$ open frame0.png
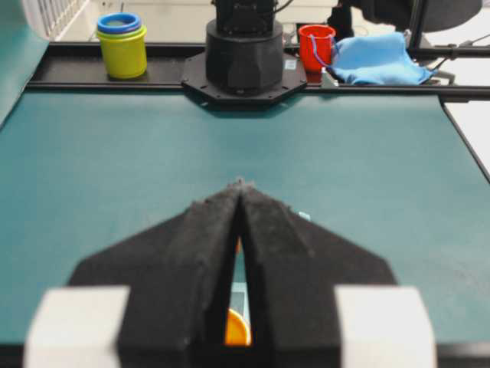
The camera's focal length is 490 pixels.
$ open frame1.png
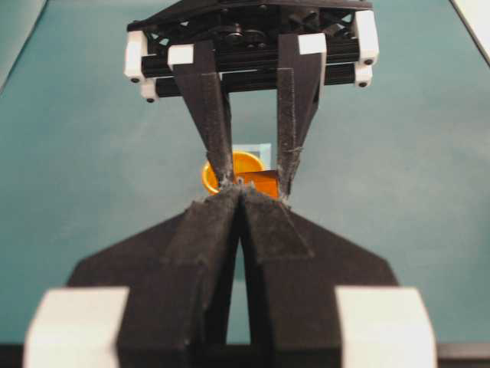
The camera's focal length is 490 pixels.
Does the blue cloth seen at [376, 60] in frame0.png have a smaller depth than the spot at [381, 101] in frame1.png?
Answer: no
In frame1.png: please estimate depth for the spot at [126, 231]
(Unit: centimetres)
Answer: 39.5
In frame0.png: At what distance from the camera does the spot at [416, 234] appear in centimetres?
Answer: 43.6
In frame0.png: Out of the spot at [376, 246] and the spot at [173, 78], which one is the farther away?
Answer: spot at [173, 78]
